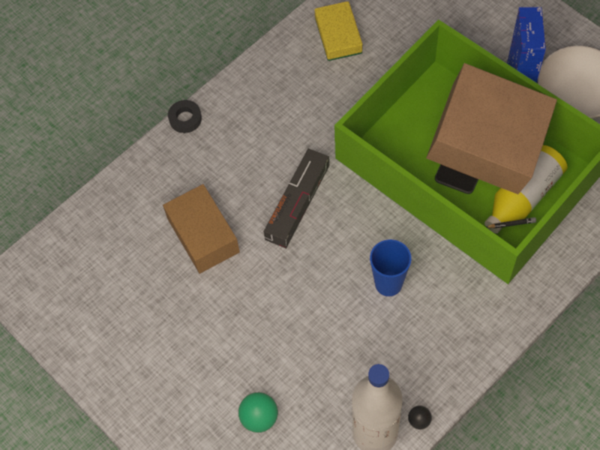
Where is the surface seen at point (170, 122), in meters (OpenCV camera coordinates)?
(-0.247, -0.195, 2.103)

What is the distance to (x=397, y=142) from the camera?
6.824ft

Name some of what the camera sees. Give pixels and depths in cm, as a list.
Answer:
- ball (419, 417): 180.6 cm
- pen (512, 223): 193.9 cm

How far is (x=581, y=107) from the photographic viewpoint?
209.4cm

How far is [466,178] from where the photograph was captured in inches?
79.93

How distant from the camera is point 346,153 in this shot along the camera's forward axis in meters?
2.018

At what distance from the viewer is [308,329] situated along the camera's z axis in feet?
6.313

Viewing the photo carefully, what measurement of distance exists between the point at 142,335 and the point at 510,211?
68.3cm

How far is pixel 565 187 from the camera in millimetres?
2022

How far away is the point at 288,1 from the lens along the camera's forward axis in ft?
9.851

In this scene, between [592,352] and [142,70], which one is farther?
[142,70]

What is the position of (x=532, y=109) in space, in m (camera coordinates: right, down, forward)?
(0.404, -0.201, 1.918)

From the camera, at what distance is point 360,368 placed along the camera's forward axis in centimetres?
188.8

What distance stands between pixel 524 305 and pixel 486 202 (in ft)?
0.684

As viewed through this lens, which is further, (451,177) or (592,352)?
(592,352)

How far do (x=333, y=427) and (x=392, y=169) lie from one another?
0.456 metres

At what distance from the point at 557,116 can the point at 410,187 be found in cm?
31.0

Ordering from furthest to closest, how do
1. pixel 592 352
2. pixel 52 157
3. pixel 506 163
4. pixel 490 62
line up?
1. pixel 52 157
2. pixel 592 352
3. pixel 490 62
4. pixel 506 163
